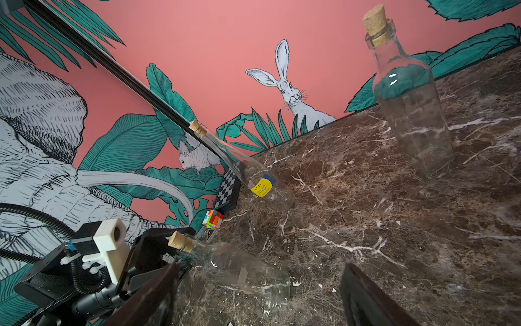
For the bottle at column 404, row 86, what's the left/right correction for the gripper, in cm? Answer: Right 19.0 centimeters.
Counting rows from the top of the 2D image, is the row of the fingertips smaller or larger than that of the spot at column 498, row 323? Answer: Smaller.
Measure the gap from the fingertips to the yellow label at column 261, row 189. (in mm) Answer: 380 millimeters.
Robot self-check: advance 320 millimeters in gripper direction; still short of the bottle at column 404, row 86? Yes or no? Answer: No.
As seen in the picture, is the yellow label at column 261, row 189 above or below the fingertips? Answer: Above.
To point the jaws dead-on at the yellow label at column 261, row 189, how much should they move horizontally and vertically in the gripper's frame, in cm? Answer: Right 0.5 centimeters / down 17.2 centimeters.
